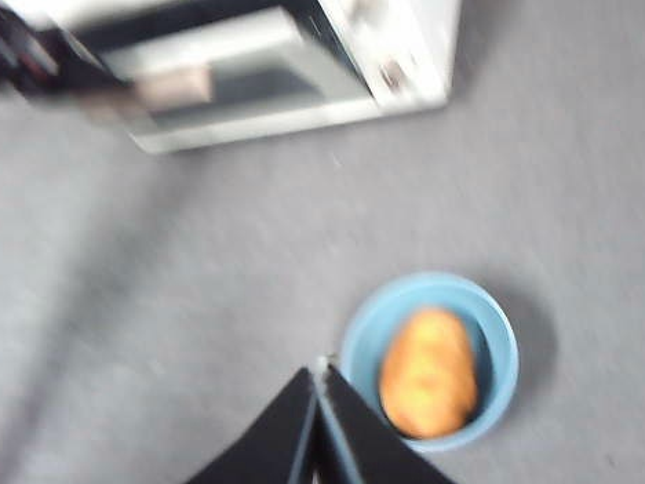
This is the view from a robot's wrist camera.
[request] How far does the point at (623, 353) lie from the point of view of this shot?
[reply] The depth of the point at (623, 353) is 42 cm.
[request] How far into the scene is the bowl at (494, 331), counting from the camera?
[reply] The range from the camera to the bowl at (494, 331) is 43 cm.
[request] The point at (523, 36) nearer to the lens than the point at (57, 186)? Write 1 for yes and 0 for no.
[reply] 1
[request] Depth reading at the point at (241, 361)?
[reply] The distance between the camera and the point at (241, 361) comes out to 55 cm.
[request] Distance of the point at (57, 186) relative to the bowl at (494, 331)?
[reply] Measured in 3D, the distance from the bowl at (494, 331) to the point at (57, 186) is 61 cm.
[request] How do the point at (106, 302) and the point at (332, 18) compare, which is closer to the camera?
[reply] Comparing the point at (106, 302) and the point at (332, 18), the smaller distance from the camera belongs to the point at (332, 18).
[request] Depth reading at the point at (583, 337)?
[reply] The depth at the point at (583, 337) is 44 cm.
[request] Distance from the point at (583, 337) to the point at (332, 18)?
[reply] The point at (583, 337) lies at a distance from the point at (332, 18) of about 31 cm.
